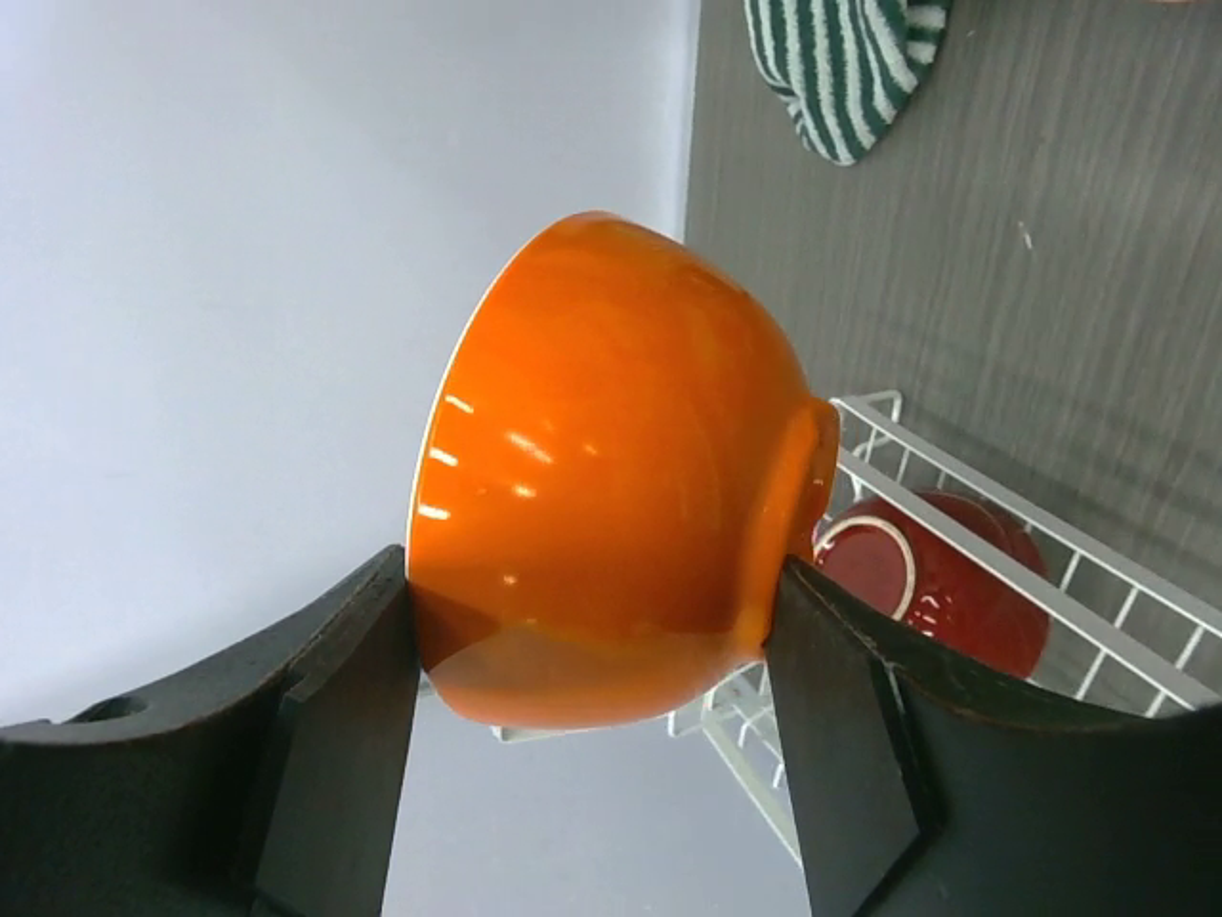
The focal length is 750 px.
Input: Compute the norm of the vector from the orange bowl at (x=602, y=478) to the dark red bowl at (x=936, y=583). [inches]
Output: 9.5 inches.
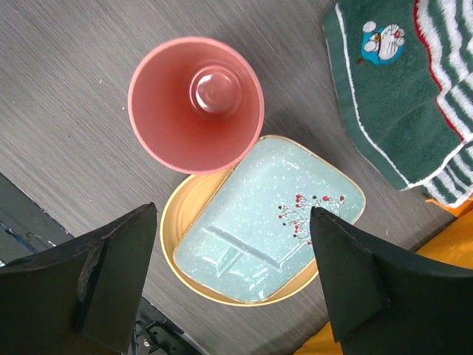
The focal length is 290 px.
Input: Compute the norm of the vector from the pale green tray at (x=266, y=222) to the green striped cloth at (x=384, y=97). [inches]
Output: 6.8 inches.
